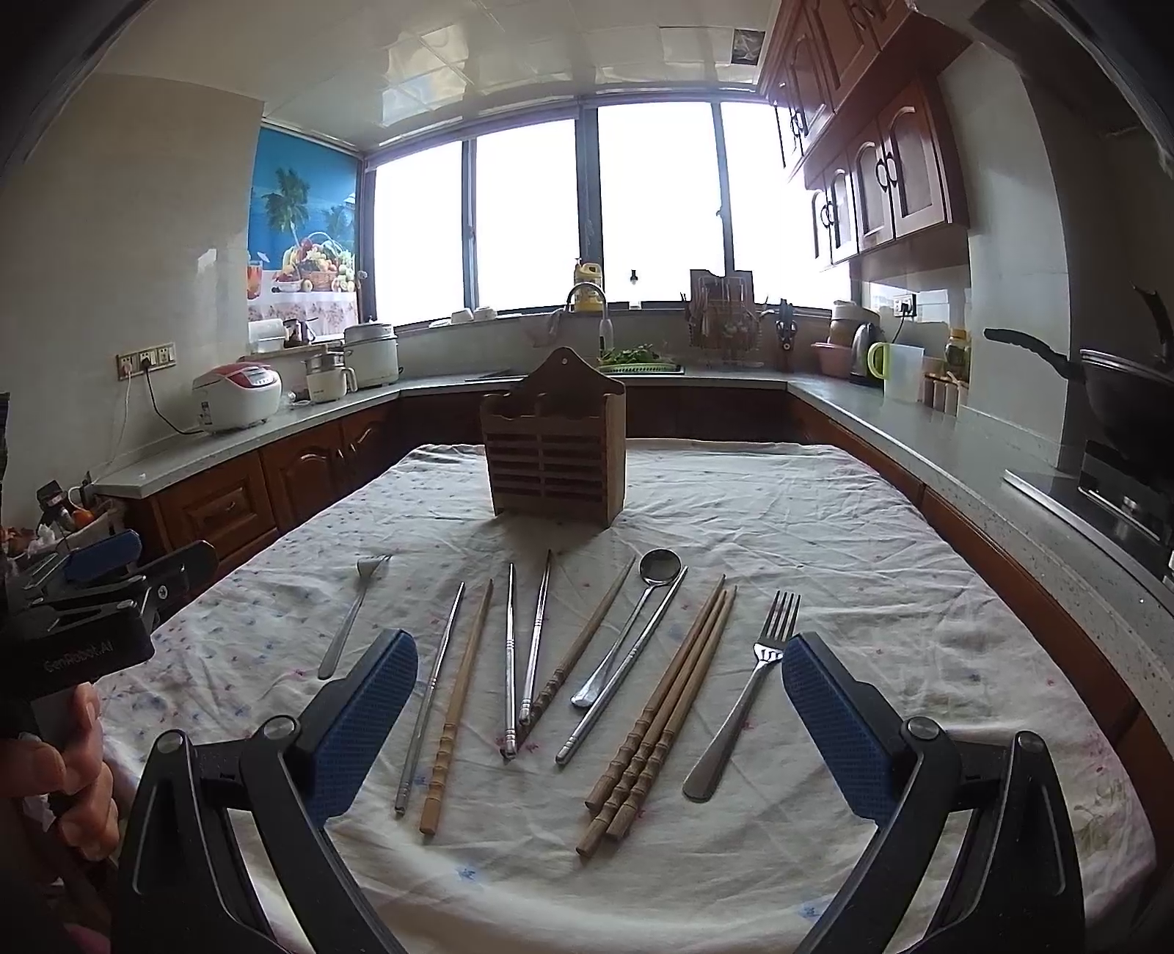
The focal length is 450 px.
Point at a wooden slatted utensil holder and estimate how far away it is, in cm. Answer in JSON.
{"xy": [552, 435], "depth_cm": 46.4}
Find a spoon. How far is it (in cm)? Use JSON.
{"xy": [658, 564], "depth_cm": 37.5}
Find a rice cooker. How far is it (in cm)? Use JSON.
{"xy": [238, 395], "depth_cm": 104.0}
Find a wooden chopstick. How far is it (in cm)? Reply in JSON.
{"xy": [430, 816], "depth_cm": 16.5}
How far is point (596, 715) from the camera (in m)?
0.235
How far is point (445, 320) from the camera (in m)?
2.202
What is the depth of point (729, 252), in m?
1.856
